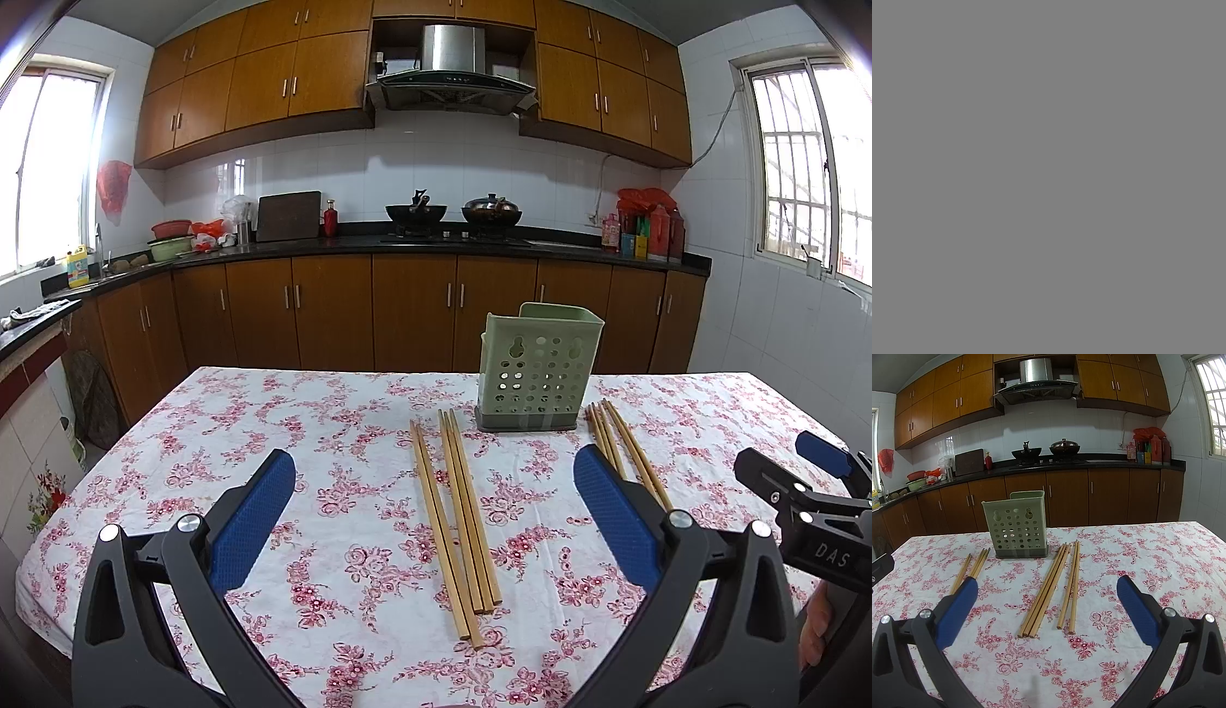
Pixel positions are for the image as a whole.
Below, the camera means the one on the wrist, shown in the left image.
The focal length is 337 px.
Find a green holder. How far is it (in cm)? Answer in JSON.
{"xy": [537, 376], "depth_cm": 36.4}
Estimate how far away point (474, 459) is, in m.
0.344
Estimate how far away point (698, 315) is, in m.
1.589
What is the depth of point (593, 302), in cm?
153.9
